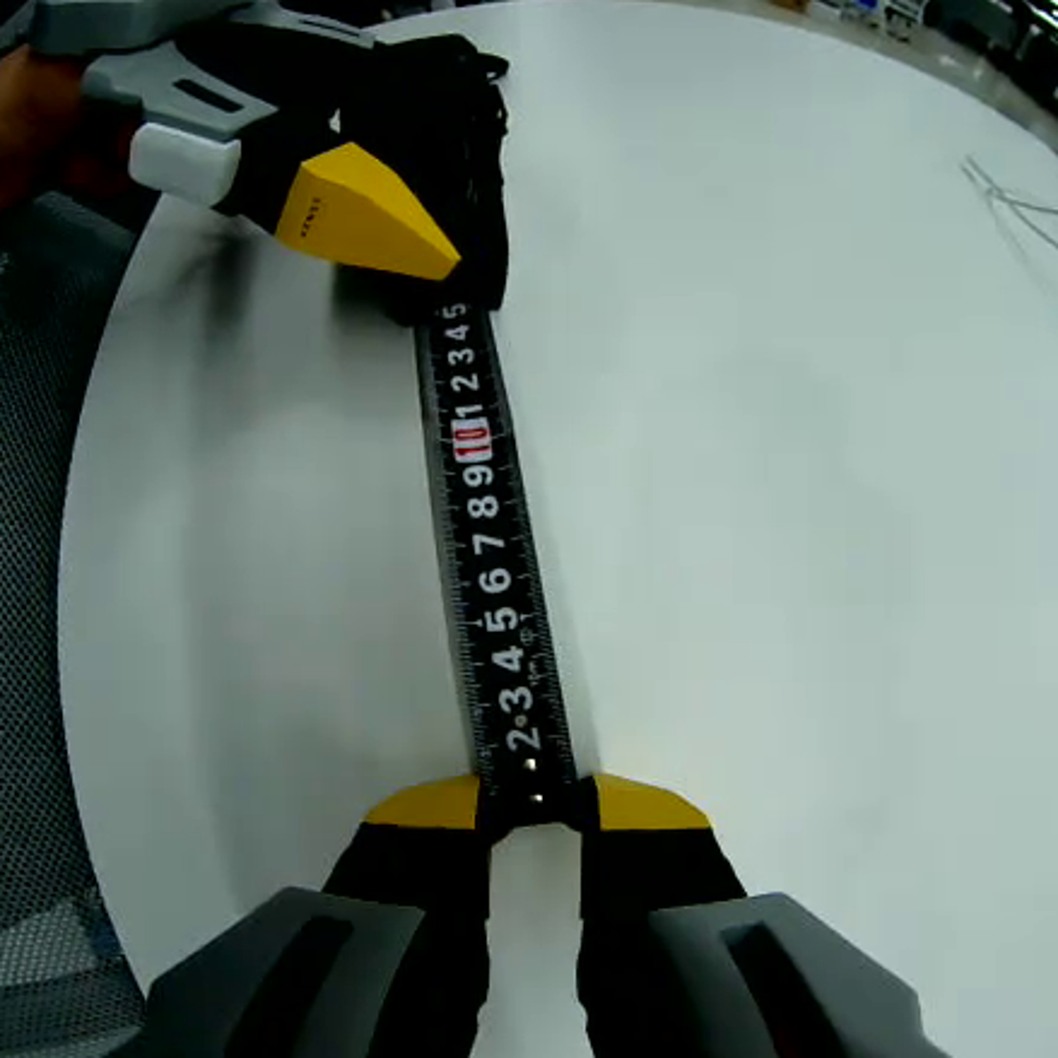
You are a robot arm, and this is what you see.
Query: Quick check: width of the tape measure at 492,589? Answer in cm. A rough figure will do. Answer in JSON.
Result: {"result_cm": 2}
